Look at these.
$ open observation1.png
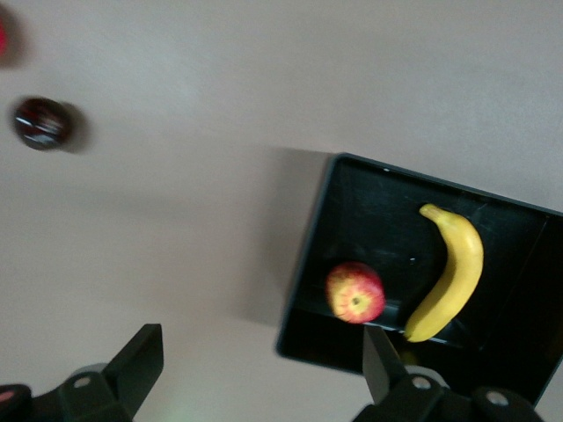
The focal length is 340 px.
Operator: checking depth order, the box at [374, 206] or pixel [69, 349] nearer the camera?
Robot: In this photo, of the box at [374, 206] and pixel [69, 349], the one closer to the camera is the box at [374, 206].
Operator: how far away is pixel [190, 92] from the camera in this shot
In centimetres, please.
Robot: In this image, the depth of pixel [190, 92] is roughly 40.9 centimetres.
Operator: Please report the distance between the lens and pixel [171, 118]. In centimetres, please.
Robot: The depth of pixel [171, 118] is 41.8 centimetres.
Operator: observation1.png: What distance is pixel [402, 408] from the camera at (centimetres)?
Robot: The distance between the camera and pixel [402, 408] comes out to 9.0 centimetres.
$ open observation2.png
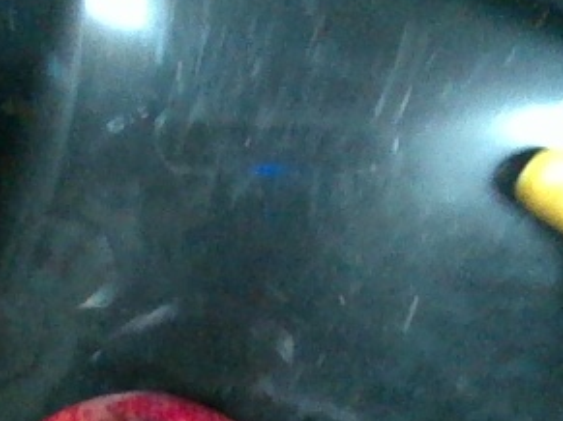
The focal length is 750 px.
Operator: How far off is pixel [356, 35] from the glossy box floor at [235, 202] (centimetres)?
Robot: Straight-line distance, the glossy box floor at [235, 202] to pixel [356, 35]: 4.5 centimetres.
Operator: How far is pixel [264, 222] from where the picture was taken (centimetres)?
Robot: The estimated depth of pixel [264, 222] from the camera is 17.6 centimetres.
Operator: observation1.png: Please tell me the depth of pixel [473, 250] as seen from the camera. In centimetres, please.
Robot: The distance between the camera and pixel [473, 250] comes out to 41.4 centimetres.
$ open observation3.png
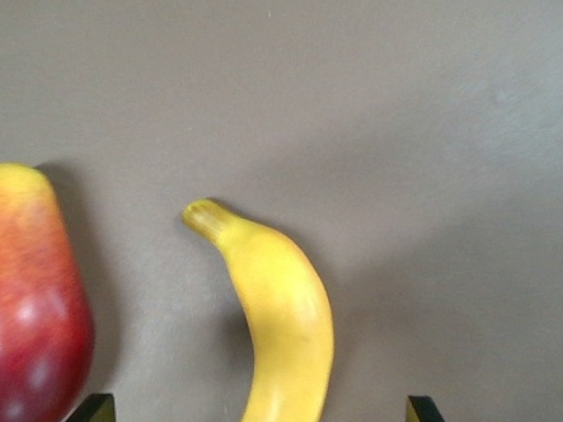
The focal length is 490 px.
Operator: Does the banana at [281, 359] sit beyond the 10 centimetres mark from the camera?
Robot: Yes
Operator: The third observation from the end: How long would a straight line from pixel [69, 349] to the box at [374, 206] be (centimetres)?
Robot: Going straight from pixel [69, 349] to the box at [374, 206] covers 49.6 centimetres.
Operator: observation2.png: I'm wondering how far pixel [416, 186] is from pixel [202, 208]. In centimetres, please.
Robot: The straight-line distance between pixel [202, 208] and pixel [416, 186] is 4.9 centimetres.
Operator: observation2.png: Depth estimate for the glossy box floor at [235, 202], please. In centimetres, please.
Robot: The range from the camera to the glossy box floor at [235, 202] is 17.6 centimetres.
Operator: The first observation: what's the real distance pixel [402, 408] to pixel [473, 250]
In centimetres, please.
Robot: The estimated distance from pixel [473, 250] to pixel [402, 408] is 38.0 centimetres.
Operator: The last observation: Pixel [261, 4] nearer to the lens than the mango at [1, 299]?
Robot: No
